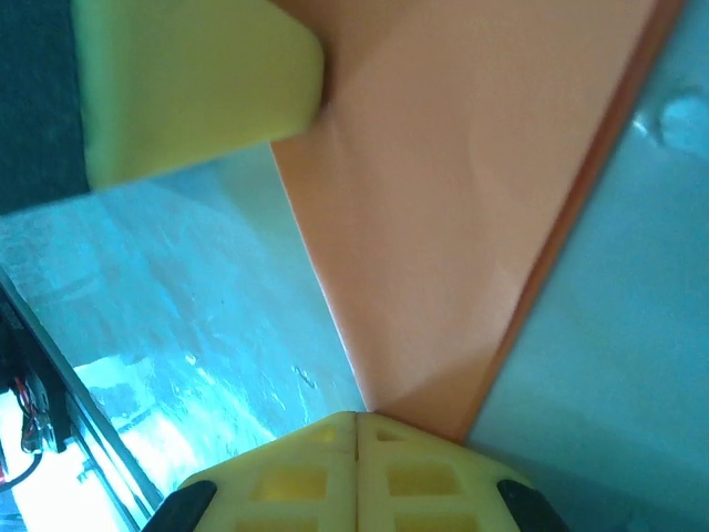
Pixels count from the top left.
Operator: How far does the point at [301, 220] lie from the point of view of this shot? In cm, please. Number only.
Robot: 9
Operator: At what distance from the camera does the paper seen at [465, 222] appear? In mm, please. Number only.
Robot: 67
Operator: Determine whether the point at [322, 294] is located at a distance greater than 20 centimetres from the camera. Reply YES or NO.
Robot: NO.
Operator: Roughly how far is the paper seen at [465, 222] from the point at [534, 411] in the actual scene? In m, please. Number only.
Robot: 0.03
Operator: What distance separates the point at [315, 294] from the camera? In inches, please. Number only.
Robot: 4
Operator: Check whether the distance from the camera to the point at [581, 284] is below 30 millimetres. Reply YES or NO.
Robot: NO.
